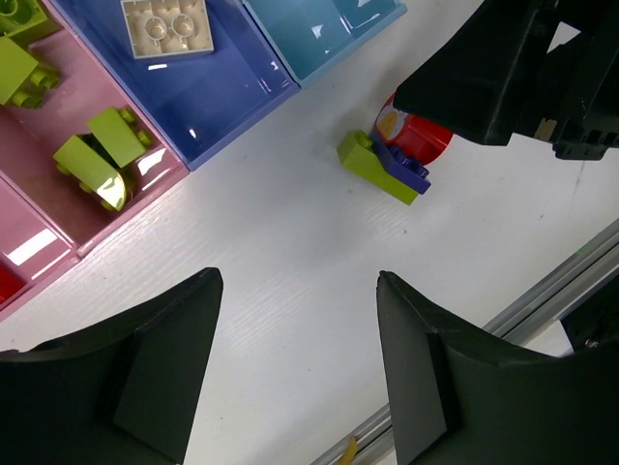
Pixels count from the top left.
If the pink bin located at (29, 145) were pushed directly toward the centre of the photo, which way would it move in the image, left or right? right
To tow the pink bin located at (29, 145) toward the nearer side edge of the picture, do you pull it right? no
